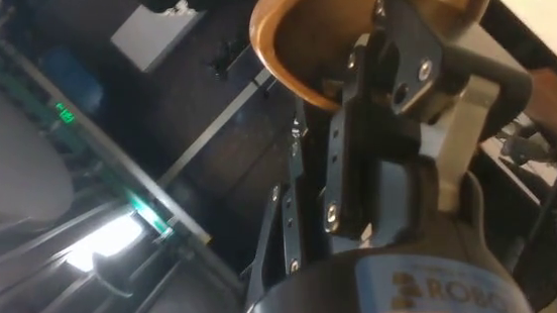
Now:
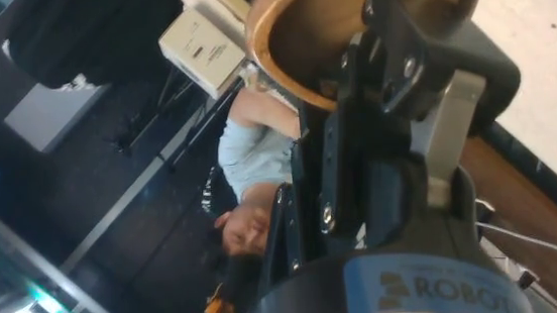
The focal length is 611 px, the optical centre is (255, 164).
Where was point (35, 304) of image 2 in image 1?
[135, 212]
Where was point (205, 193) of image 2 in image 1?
[295, 122]
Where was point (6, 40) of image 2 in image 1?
out of view
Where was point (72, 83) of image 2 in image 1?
[174, 8]
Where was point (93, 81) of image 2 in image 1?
[193, 6]
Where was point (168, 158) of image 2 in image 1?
[262, 83]
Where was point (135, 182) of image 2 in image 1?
[230, 105]
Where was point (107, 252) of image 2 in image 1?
[200, 171]
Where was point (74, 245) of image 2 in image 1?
[170, 162]
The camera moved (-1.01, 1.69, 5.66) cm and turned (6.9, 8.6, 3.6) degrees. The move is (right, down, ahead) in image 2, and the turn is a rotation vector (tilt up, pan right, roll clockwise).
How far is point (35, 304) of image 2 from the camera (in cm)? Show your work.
Match in image 1: (135, 212)
Lens distortion: small
Without the rotation = (135, 212) rotated by (-6.9, -8.6, -3.6) degrees = (39, 302)
Disparity in x = 39 - 35 = 4 px, too small to triangulate
Estimated depth: about 379.4 cm
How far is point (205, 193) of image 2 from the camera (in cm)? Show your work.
Match in image 1: (295, 122)
Lens distortion: small
Without the rotation = (295, 122) rotated by (-6.9, -8.6, -3.6) degrees = (203, 196)
Disparity in y = 196 - 193 = 3 px, too small to triangulate
Estimated depth: about 211.3 cm
